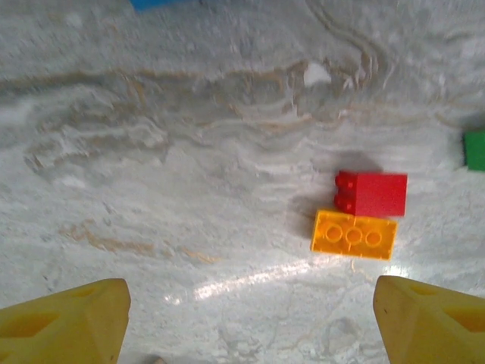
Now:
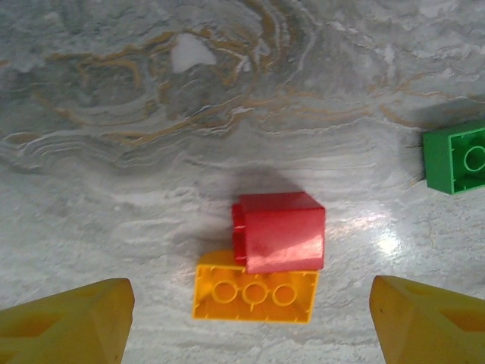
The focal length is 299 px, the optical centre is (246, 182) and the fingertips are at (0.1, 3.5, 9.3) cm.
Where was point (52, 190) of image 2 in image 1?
[217, 160]
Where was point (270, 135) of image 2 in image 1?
[362, 130]
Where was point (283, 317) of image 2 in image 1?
[372, 255]
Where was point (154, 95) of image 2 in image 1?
[290, 99]
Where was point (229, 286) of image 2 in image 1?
[337, 229]
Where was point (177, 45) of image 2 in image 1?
[308, 69]
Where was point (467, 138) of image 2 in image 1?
out of view
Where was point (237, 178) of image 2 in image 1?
[339, 158]
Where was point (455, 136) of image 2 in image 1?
out of view
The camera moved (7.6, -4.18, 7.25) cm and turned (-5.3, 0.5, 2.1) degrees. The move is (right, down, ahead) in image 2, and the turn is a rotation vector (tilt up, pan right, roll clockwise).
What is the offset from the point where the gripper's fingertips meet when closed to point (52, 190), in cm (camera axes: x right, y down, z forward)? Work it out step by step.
Same point in image 1: (217, 160)
Lens distortion: small
With the camera's turn undone = (217, 160) rotated by (5.3, -0.5, -2.1) degrees = (213, 133)
Disparity in x = 213 − 52 = 161 px
Pixels from centre = 213 − 246 = -33 px
Depth = (focal length × move right − pixels from centre × move ahead) / disparity = (299 × 7.6 − (-33) × 7.25) / 161 = (2272.4 − (-239.25)) / 161 = 2511.65 / 161 = 15.6 cm
Right of the camera ≈ -10.3 cm
Down from the camera ≈ 0.4 cm
Offset = (right, down, depth) − fingertips = (-10.3, 0.4, 15.6) − (0.1, 3.5, 9.3) = (-10.4, -3.1, 6.3) cm
Between the fingers? no
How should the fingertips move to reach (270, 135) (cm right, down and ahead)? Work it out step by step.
Same point in image 1: (362, 130)
Lens distortion: small
With the camera's turn undone = (362, 130) rotated by (5.3, -0.5, -2.1) degrees = (359, 97)
Disparity in x = 359 − 270 = 89 px
Pixels from centre = 359 − 246 = 113 px
Depth = (focal length × move right − pixels from centre × move ahead) / disparity = (299 × 7.6 − 113 × 7.25) / 89 = (2272.4 − 819.25) / 89 = 1453.15 / 89 = 16.3 cm
Right of the camera = (x − centre x) × depth / focal length = (270 − 246) × 16.3 / 299 = 1.3 cm
Down from the camera = (y − centre y) × depth / focal length = (135 − 182) × 16.3 / 299 = -2.6 cm
Offset = (right, down, depth) − fingertips = (1.3, -2.6, 16.3) − (0.1, 3.5, 9.3) = (1.2, -6.1, 7.0) cm
Between the fingers? no
